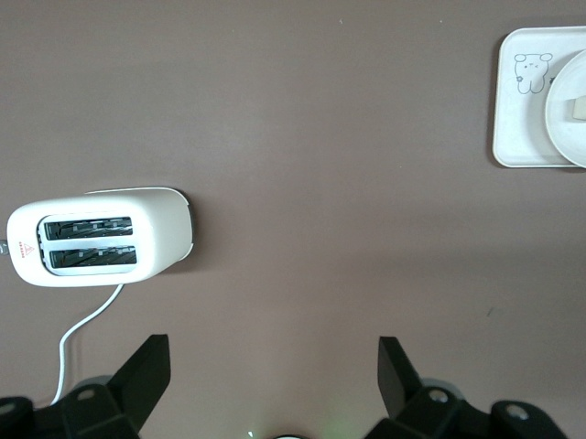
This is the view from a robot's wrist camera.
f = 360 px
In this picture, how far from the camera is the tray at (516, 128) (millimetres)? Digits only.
597
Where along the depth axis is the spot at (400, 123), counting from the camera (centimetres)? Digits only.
60.6
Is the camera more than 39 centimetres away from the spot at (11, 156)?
Yep
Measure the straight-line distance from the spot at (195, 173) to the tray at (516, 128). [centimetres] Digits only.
55.9
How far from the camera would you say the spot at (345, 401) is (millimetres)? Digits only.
677
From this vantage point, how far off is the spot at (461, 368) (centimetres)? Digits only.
65.9
